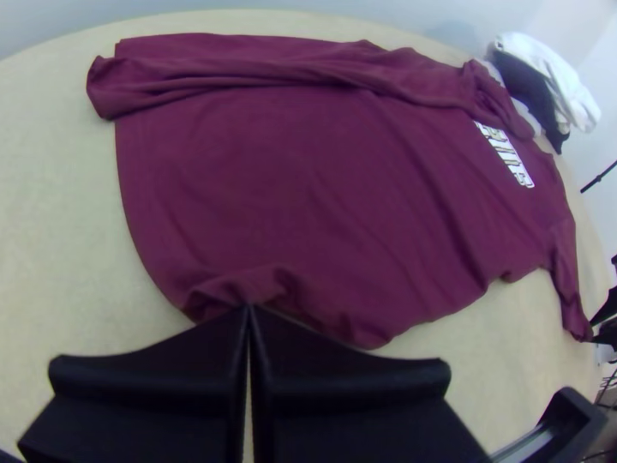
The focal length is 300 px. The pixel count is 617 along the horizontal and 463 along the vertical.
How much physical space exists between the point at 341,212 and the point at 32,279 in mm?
205

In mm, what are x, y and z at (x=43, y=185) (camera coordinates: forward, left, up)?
(138, 176, 33)

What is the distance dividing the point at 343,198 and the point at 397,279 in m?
0.067

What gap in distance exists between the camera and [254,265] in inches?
6.50

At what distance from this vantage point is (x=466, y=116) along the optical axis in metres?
0.330

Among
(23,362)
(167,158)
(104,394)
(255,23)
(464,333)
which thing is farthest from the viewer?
(255,23)

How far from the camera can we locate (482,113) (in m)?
0.356

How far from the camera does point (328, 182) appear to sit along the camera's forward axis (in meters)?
0.208

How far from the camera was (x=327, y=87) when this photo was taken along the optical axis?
25.6 cm

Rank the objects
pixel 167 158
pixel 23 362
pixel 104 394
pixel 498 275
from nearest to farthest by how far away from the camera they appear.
pixel 104 394, pixel 23 362, pixel 167 158, pixel 498 275

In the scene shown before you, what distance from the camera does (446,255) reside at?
0.713ft

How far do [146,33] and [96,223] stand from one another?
9.30 inches

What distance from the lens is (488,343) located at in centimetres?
20.5

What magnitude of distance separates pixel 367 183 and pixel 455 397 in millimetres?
176

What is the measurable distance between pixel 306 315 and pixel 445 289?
114 mm

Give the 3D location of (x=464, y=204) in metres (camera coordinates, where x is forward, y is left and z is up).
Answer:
(0.252, -0.149, 0.025)

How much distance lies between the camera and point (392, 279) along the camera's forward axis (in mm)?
191

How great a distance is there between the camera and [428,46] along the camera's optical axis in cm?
44.5

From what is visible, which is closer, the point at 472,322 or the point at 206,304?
the point at 206,304

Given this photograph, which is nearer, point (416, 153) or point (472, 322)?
point (472, 322)

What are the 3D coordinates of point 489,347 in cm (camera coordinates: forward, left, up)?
(20.3, -16.0, -9.4)

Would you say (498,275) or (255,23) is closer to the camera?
(498,275)

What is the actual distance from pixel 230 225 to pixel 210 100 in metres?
0.111
